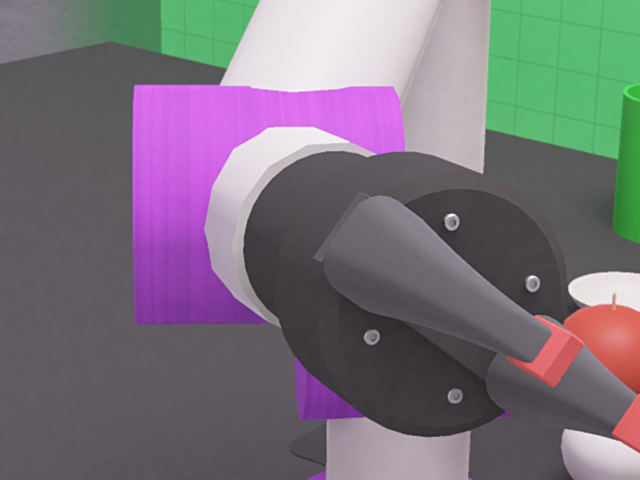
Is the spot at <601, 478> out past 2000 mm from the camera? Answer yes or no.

No.

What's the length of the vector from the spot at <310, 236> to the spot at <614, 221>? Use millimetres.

Close to 941 mm.

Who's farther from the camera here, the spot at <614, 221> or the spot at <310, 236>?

The spot at <614, 221> is the farther one.

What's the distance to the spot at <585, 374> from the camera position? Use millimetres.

Somewhere near 507 mm.

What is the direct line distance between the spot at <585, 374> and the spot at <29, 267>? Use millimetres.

Looks like 894 mm.

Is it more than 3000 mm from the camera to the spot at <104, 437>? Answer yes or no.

No.

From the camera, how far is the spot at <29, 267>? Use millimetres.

About 1355 mm from the camera.

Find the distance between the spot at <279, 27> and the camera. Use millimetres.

I'd say 720 mm.

